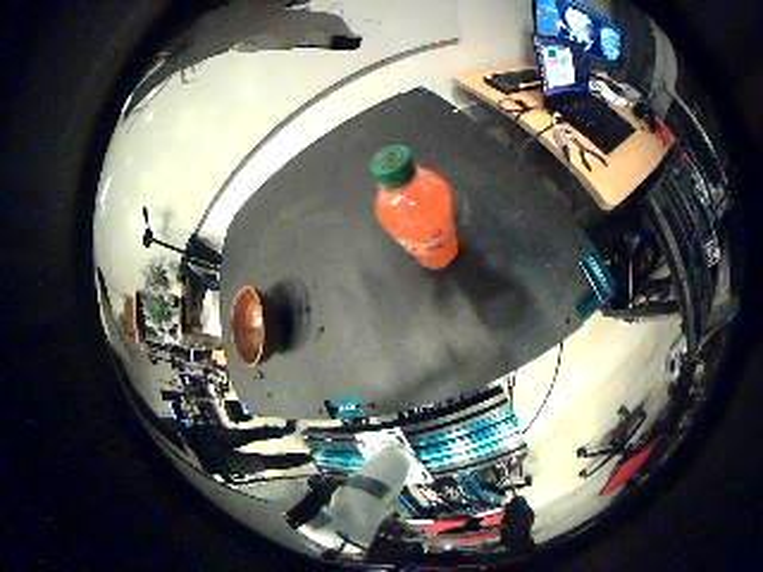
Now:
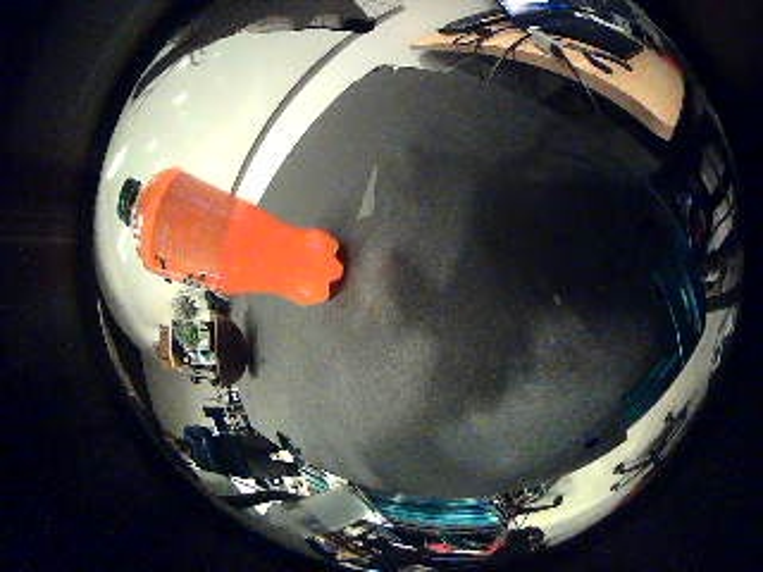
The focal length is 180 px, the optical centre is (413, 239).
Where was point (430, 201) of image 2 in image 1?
[502, 223]
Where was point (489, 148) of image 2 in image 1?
[527, 206]
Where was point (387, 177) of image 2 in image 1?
[475, 204]
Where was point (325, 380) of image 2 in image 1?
[438, 316]
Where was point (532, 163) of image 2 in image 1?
[543, 217]
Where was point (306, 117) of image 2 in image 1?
[345, 112]
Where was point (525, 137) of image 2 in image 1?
[541, 204]
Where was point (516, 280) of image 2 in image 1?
[536, 257]
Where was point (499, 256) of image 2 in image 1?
[531, 249]
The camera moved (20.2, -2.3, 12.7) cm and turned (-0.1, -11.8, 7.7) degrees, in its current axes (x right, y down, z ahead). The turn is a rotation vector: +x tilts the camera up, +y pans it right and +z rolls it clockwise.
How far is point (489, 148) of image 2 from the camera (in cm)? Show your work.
Match in image 1: (527, 206)
Lens distortion: too large to triangulate
Depth by eye ~ 12.7 cm
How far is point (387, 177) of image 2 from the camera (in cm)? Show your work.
Match in image 1: (475, 204)
Lens distortion: small
Without the rotation = (475, 204) rotated by (0.1, 11.8, -7.7) degrees = (514, 189)
Disparity in x = 514 - 387 = 127 px
Pixels from centre = 514 - 413 = 101 px
Depth = (focal length * move right - pixels from centre * move ahead) / disparity = (180 * 20.2 - 101 * 12.7) / 127 = (3636 - 1282.7) / 127 = 2353.3 / 127 = 18.5 cm
